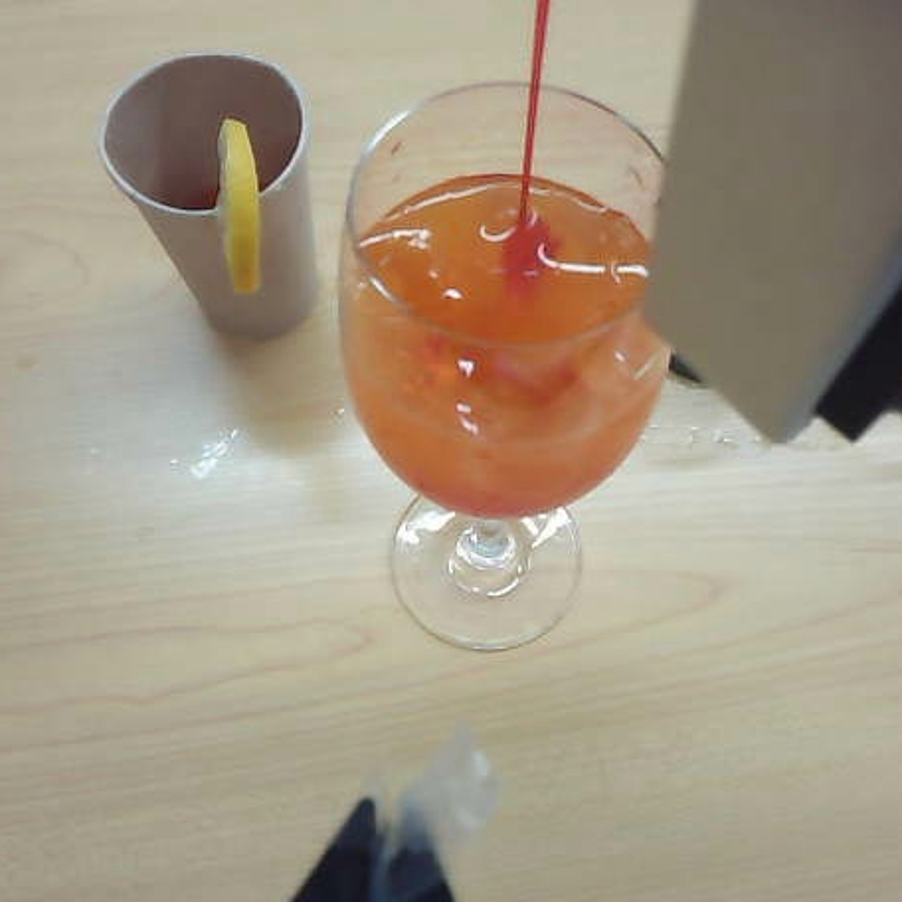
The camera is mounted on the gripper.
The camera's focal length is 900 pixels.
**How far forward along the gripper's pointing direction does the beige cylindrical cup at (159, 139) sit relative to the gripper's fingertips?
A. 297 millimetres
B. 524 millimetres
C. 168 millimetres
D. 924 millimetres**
A

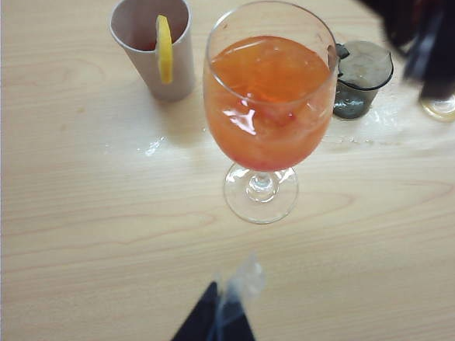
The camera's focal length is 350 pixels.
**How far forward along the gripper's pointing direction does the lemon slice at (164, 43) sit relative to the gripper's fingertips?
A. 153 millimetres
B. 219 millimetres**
B

